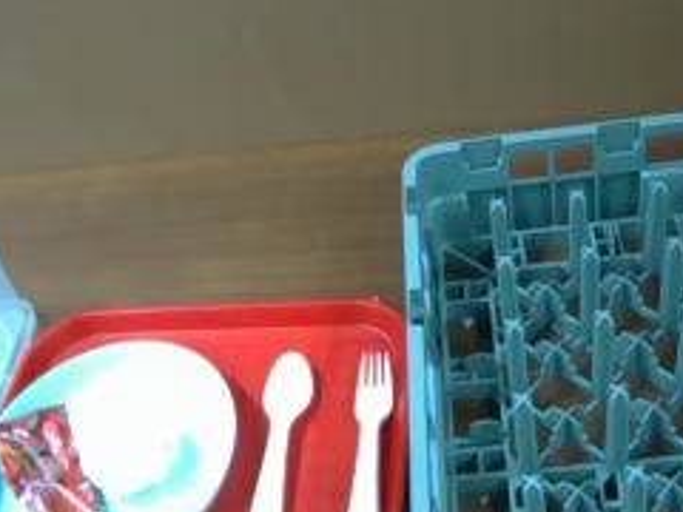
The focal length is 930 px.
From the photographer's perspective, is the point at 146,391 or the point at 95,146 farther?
the point at 95,146

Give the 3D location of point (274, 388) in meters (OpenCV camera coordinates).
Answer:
(-0.045, 0.092, 0.641)

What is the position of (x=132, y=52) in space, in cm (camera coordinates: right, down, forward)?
(-17.6, -17.2, 79.5)

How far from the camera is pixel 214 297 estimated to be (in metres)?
0.734

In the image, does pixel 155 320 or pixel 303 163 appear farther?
pixel 303 163

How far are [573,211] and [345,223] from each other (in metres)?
0.205

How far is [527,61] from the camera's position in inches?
30.05

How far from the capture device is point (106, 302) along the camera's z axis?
0.754m

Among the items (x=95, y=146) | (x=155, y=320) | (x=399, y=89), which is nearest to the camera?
(x=155, y=320)

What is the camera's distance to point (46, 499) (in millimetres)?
608

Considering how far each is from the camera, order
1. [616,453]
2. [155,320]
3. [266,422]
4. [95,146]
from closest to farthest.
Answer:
1. [616,453]
2. [266,422]
3. [155,320]
4. [95,146]

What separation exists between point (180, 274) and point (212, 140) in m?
0.153

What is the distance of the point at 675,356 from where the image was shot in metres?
0.593

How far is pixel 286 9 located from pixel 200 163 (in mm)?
179

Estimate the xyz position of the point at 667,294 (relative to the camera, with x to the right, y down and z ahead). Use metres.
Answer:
(0.213, 0.025, 0.592)

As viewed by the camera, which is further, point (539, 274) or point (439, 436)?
point (539, 274)

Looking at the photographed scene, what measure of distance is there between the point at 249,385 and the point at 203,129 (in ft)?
0.938

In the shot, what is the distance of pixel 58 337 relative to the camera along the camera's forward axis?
71.6 cm

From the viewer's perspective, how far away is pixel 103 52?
31.42 inches

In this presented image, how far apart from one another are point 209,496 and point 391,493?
11.7 centimetres

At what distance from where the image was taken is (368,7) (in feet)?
2.436

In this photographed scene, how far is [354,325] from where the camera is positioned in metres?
0.675

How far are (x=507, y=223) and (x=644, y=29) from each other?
0.206 metres
